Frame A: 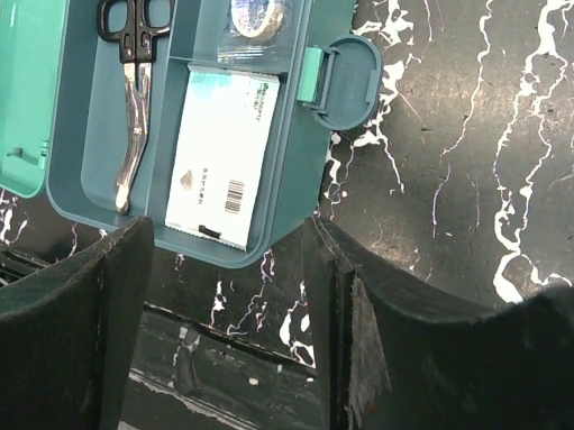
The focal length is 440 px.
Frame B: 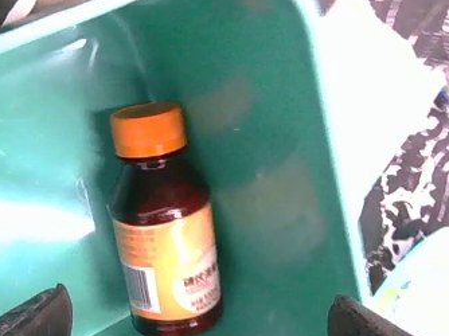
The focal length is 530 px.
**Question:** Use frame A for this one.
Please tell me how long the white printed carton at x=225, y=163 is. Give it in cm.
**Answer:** 9.8

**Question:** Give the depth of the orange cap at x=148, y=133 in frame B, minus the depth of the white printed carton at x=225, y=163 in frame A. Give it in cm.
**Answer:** -5.2

